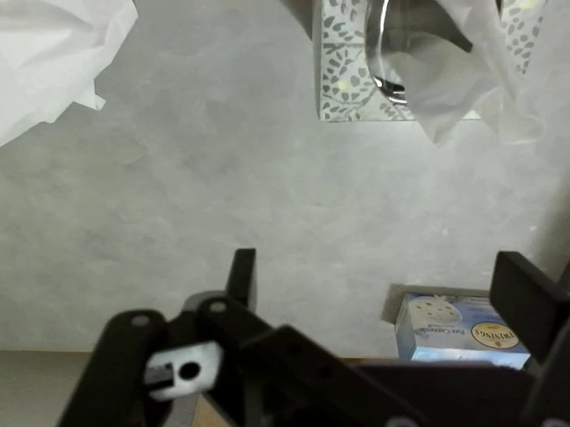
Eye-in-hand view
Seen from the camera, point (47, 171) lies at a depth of 46.9 cm.
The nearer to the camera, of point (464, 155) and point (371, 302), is point (464, 155).
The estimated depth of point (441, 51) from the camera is 21.0 cm.
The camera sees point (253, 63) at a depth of 37.8 cm.
